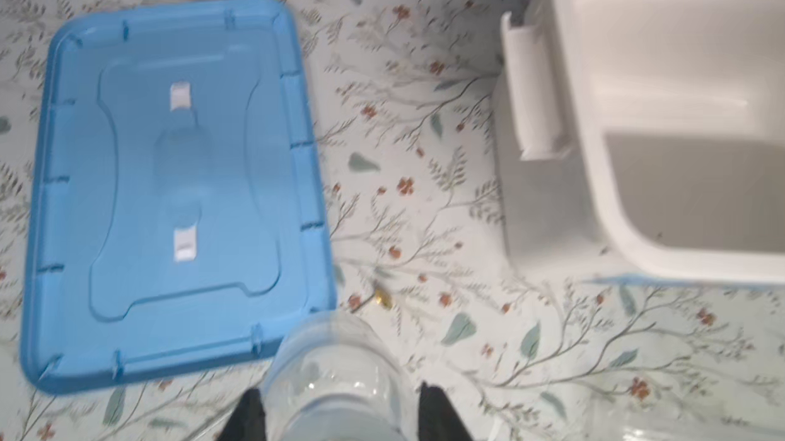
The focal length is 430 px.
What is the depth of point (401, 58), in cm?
45.1
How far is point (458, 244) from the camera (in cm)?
38.2
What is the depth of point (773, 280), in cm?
20.9
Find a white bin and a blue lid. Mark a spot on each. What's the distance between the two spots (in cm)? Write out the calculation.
White bin: pixel (720, 89), depth ~ 43.5 cm
Blue lid: pixel (178, 266), depth ~ 35.8 cm
Gap across the image ~ 54.8 cm
Depth gap = 43.5 - 35.8 = 7.7 cm
Total distance = sqrt(gap across the image**2 + depth gap**2) = sqrt(54.8**2 + 7.7**2) = 55.3 cm
